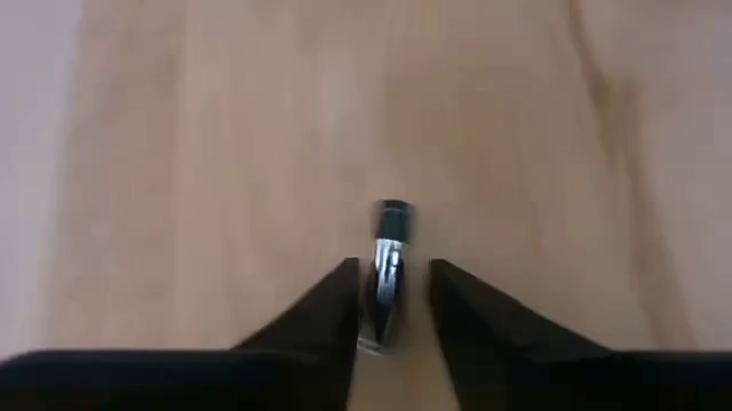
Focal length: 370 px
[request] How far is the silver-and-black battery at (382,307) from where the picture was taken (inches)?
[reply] 4.0
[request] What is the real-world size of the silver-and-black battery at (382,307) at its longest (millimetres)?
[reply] 43
